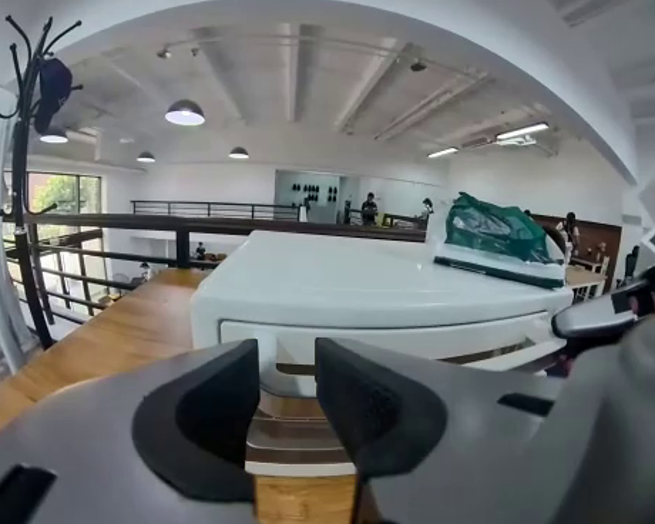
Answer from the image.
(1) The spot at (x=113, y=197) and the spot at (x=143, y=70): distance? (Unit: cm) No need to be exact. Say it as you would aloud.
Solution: Four hundred thirteen centimetres
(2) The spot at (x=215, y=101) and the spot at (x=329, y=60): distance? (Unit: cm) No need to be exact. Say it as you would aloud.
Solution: Two hundred eighty centimetres
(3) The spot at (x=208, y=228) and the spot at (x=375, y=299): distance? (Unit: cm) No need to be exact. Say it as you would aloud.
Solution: Ninety-four centimetres
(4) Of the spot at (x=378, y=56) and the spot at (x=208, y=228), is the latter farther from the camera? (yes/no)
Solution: No
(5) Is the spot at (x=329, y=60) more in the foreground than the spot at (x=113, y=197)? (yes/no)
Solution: Yes
